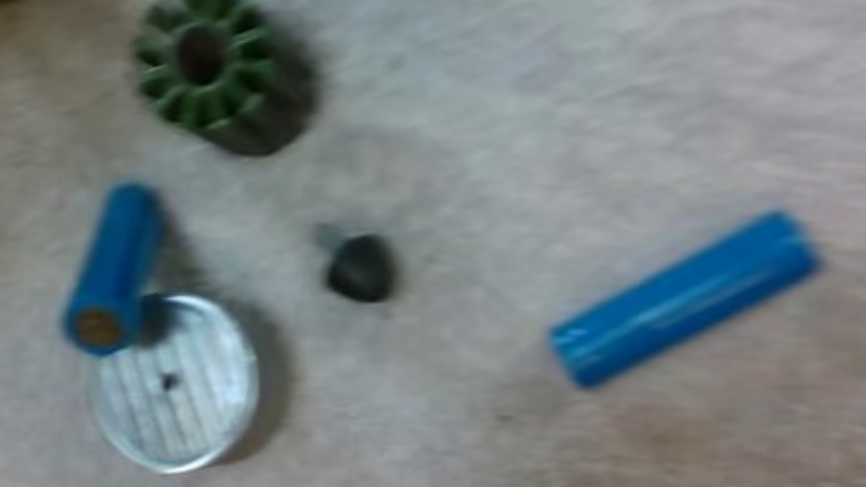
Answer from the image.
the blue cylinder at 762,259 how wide Roughly 1.6 cm.
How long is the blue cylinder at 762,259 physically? Roughly 6.2 cm.
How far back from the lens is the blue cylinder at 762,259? Roughly 25.4 cm.
